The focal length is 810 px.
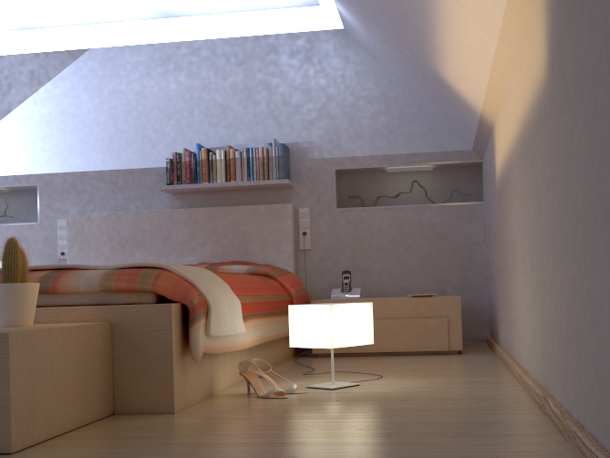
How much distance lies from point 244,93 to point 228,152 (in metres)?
0.49

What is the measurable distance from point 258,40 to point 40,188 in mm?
1928

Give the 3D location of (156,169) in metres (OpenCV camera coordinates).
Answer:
(-1.07, -0.43, 5.88)

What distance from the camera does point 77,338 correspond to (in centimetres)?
242

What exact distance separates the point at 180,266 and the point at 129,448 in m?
1.02

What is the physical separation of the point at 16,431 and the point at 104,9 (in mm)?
4263

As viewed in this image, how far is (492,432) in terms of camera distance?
6.79 ft

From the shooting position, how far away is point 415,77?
5045 millimetres

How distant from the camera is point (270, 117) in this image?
18.9 feet

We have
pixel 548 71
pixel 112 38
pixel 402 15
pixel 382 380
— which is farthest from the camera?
pixel 112 38

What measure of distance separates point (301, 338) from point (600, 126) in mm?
1809

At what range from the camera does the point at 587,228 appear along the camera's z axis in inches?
67.8

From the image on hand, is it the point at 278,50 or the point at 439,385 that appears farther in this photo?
the point at 278,50

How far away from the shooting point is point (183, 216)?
5.71 meters

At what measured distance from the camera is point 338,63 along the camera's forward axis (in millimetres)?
5708

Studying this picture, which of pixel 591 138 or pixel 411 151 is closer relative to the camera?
pixel 591 138

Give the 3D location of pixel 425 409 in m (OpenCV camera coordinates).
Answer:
(0.38, 0.57, 2.52)

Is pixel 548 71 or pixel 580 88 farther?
pixel 548 71

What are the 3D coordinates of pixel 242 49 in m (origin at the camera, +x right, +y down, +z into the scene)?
(-0.44, -1.27, 5.83)

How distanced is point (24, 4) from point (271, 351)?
311 centimetres

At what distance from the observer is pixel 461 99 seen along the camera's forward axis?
4.48m

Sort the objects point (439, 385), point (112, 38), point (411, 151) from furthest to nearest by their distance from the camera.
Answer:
point (112, 38) → point (411, 151) → point (439, 385)

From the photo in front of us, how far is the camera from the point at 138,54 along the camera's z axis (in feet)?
19.6
